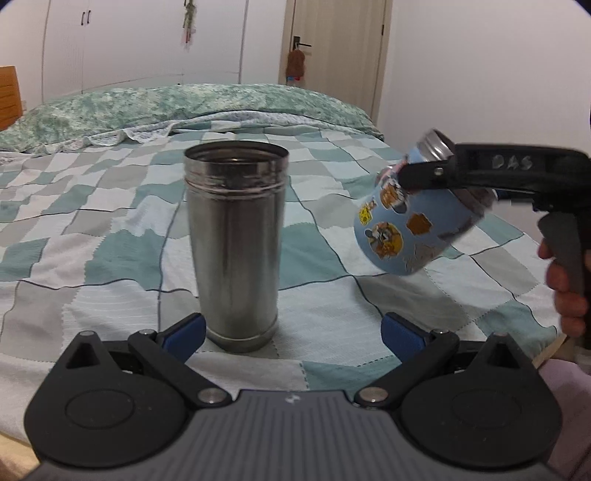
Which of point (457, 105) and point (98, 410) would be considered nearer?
point (98, 410)

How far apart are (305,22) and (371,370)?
2341mm

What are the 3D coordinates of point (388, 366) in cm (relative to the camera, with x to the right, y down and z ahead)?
(6.8, 8.8, 18.3)

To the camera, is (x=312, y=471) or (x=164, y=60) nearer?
(x=312, y=471)

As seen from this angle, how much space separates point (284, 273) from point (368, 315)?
3.83 inches

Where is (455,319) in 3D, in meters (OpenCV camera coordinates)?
(0.163, 0.075, 0.244)

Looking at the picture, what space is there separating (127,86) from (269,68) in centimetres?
110.7

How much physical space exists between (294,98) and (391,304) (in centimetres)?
93.6

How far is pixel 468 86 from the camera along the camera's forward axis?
129.2 centimetres

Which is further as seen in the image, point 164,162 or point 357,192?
point 164,162

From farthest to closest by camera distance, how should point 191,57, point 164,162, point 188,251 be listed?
point 191,57 > point 164,162 > point 188,251

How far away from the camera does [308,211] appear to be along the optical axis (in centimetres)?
41.1

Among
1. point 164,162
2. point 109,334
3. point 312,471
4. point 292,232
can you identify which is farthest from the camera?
point 164,162

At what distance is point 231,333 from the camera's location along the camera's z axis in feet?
0.65

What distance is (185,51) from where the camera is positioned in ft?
5.07

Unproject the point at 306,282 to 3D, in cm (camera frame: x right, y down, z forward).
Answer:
(1.1, 3.6, 28.0)

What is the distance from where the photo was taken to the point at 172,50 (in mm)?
1506

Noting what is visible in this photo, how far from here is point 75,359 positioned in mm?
66

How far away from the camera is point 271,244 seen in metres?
0.17

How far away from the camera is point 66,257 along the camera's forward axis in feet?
0.82

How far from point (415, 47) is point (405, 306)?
2266 millimetres

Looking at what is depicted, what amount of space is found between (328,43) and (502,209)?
1.76 meters

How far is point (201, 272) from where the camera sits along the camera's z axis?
174 millimetres
